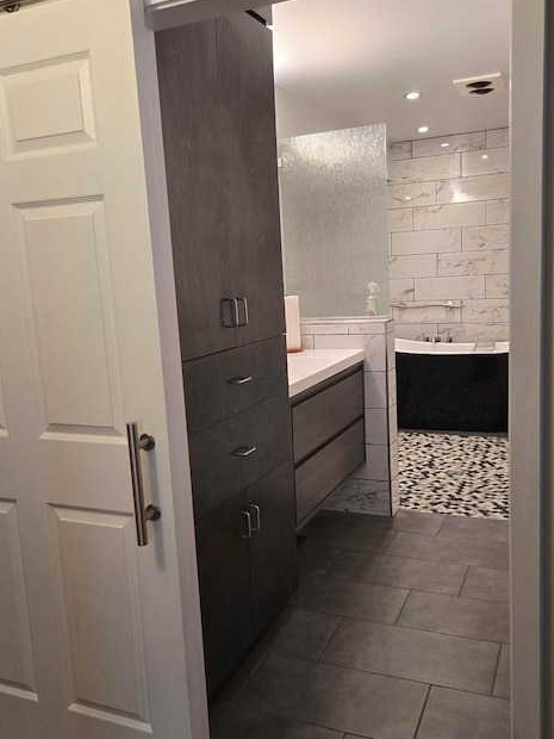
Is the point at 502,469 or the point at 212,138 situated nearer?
the point at 212,138

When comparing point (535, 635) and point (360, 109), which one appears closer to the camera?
point (535, 635)

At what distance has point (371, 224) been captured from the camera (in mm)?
3825

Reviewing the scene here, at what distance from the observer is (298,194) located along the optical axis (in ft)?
12.9

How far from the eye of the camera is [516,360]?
4.32 feet

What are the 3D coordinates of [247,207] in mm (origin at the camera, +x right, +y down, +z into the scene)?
(-105, -567, 2352)

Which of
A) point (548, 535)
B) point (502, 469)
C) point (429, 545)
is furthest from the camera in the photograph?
point (502, 469)

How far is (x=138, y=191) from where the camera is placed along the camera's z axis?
4.83ft

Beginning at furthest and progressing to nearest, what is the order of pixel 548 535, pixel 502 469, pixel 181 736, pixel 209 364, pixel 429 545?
pixel 502 469
pixel 429 545
pixel 209 364
pixel 181 736
pixel 548 535

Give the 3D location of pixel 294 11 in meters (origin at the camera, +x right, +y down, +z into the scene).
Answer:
(0.08, -1.61, 3.02)

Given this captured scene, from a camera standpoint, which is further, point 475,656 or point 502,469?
point 502,469

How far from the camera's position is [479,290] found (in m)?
6.58

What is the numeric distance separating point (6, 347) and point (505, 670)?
6.37 feet

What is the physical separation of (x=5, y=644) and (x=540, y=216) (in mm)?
1721

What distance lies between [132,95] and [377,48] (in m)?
2.65

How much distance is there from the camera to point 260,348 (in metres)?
2.42

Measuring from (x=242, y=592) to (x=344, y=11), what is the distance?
2.57 meters

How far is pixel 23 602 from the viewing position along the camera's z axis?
5.85 ft

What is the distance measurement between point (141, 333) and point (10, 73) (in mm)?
687

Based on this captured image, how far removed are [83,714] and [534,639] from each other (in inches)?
46.2

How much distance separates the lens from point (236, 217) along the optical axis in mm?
2262

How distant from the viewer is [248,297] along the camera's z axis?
2.35 m

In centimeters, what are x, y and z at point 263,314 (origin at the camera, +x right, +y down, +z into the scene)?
(-5, -20, 247)
